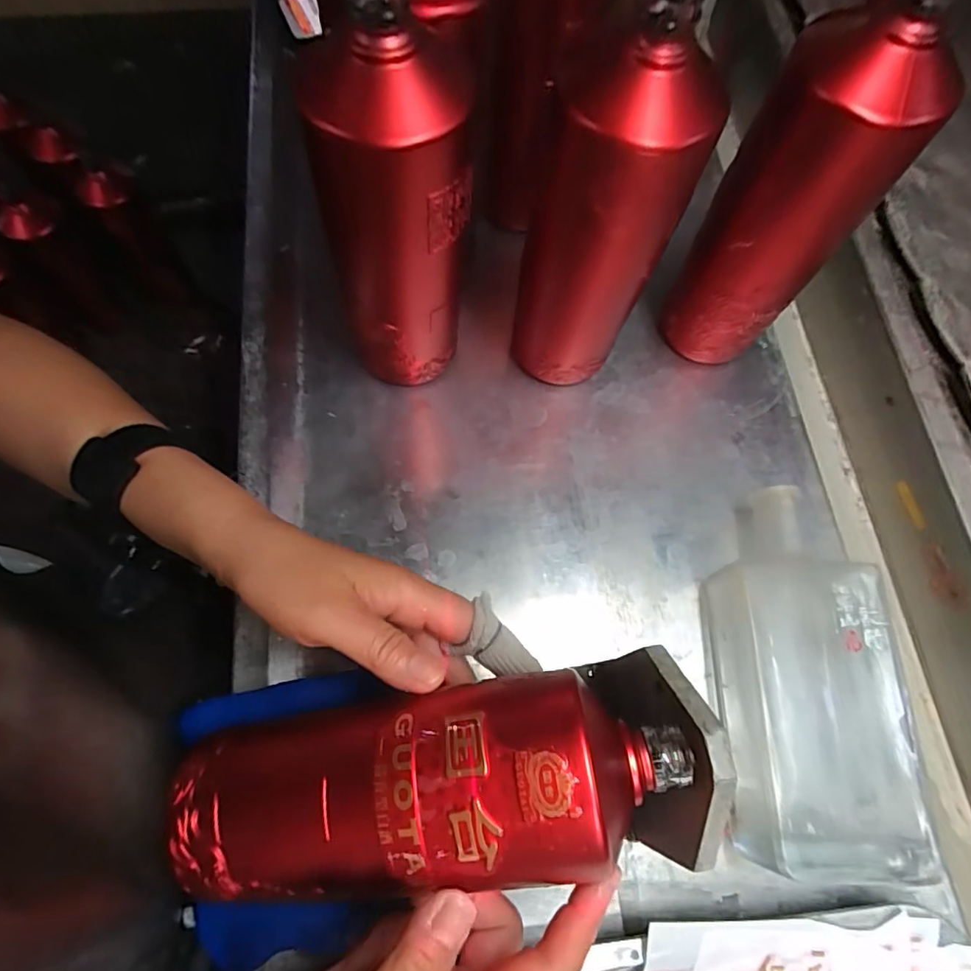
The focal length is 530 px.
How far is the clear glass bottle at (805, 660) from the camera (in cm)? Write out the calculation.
Edges: (766, 488), (846, 883)
True size ~ 24.7 cm
Size in pixels = sqrt((846 - 766)**2 + (883 - 488)**2) = 403 px
Distance from the camera = focal length * true size / size in pixels = 530 * 24.7 / 403 = 32.5 cm
